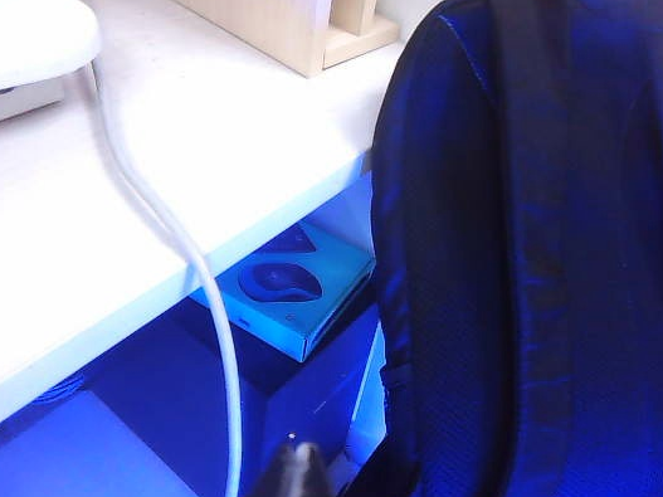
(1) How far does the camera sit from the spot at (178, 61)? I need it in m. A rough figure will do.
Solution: 0.44m from the camera.
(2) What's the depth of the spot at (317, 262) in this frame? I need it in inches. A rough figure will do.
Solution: Somewhere near 27in.
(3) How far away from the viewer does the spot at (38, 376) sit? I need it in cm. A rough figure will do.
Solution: Roughly 25cm.
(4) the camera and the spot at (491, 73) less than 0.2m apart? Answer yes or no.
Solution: No
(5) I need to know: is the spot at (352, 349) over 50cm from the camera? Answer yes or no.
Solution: Yes
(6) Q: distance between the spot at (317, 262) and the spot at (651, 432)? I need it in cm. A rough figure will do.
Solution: It comes to 39cm.
